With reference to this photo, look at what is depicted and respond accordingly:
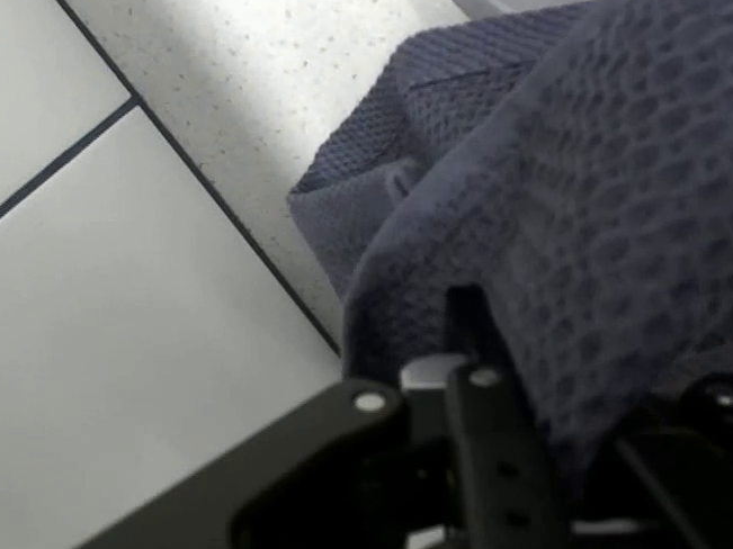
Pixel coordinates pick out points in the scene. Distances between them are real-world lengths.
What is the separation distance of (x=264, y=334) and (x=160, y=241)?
0.076 m

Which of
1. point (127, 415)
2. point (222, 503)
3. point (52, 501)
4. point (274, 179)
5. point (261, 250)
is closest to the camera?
point (222, 503)

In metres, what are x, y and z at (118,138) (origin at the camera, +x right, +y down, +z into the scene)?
(-0.121, -0.066, 0.394)

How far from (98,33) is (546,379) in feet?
1.109

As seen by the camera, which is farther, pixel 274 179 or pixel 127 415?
pixel 274 179

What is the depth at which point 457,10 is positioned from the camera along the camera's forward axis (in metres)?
0.306

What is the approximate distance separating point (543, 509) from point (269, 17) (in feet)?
0.960

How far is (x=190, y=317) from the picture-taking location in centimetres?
40.4

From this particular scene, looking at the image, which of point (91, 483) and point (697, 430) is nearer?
point (697, 430)

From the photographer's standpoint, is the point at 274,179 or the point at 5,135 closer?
the point at 5,135

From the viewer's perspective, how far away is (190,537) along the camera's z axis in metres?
0.091

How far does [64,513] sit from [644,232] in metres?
0.297

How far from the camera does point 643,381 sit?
0.116 meters

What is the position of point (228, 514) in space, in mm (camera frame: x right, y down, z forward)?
(-16, 28, 95)

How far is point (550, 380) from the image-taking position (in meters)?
0.120

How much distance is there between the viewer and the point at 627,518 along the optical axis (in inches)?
4.14

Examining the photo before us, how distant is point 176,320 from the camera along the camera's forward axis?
1.303 feet

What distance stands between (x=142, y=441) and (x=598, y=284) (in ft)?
0.975

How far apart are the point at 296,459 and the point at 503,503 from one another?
0.092 ft

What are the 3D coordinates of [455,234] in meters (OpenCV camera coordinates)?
(0.016, -0.007, 0.148)

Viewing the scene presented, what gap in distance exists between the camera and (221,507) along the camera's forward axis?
3.79 inches

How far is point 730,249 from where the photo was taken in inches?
4.41

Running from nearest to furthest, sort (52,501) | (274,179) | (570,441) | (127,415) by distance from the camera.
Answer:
(570,441) → (52,501) → (127,415) → (274,179)
